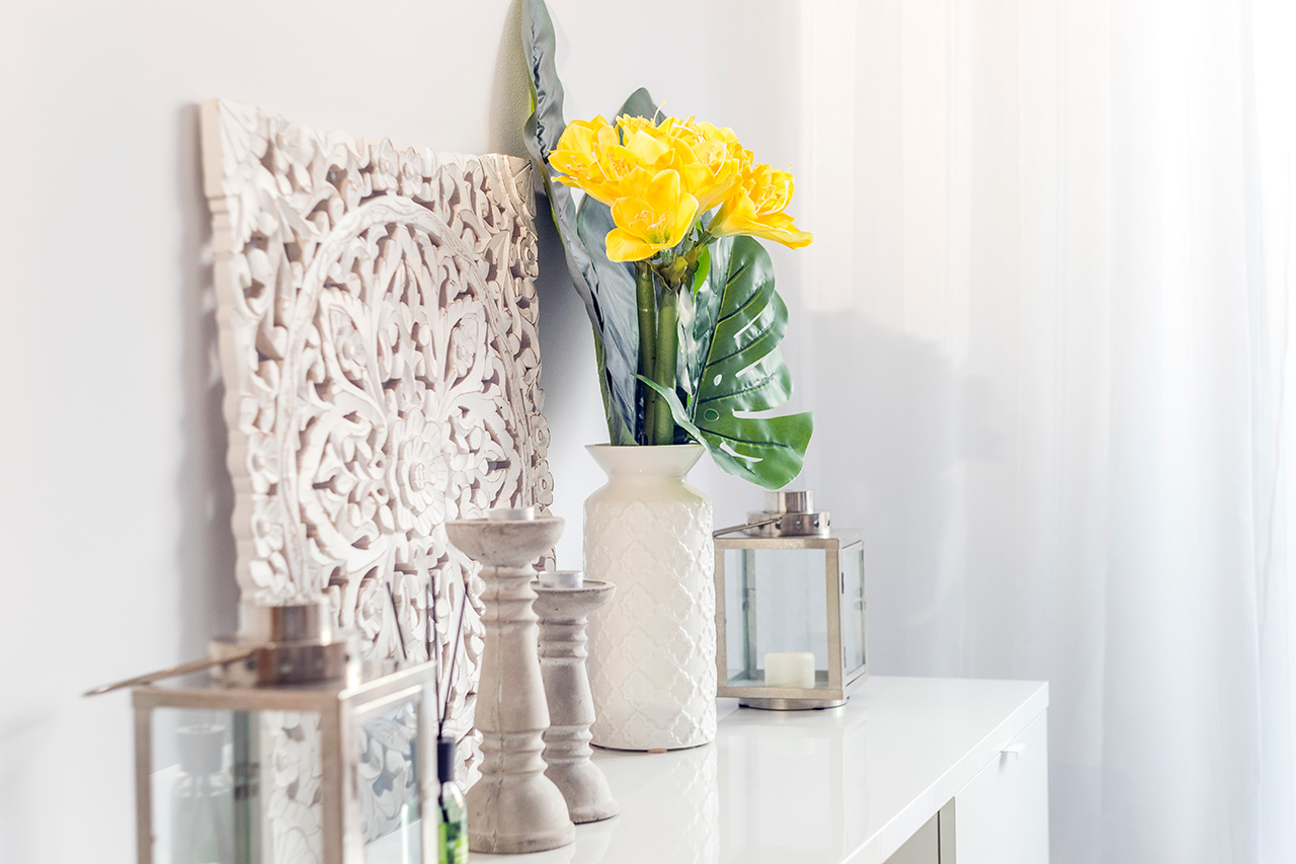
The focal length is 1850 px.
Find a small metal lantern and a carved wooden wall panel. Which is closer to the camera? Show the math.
Small metal lantern: pixel (788, 609), depth ≈ 204.3 cm
Carved wooden wall panel: pixel (374, 366), depth ≈ 155.0 cm
Depths: 155.0 < 204.3
Closer to the camera: carved wooden wall panel
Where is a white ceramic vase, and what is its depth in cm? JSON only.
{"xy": [652, 600], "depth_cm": 176.4}
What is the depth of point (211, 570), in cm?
141.2
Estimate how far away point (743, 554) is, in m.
2.052
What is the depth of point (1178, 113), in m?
2.563
